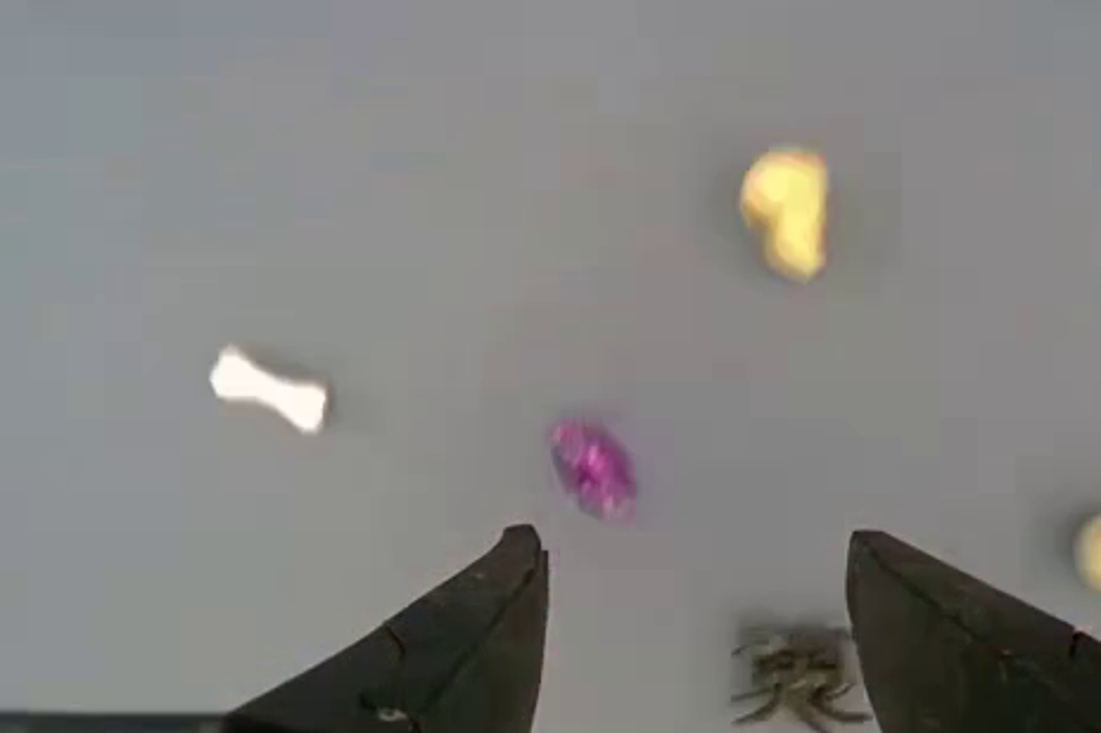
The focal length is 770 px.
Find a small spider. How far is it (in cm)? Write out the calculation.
Pixel: (798, 677)
Endpoints: (802, 632), (802, 719)
Apparent size = 719 - 632 = 87 px
Real size ≈ 2.1 cm
Distance from the camera = focal length × real size / apparent size = 770 × 2.1 / 87 = 18.6 cm
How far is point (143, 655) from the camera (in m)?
0.186
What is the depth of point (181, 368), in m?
0.177
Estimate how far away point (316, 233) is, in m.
0.171
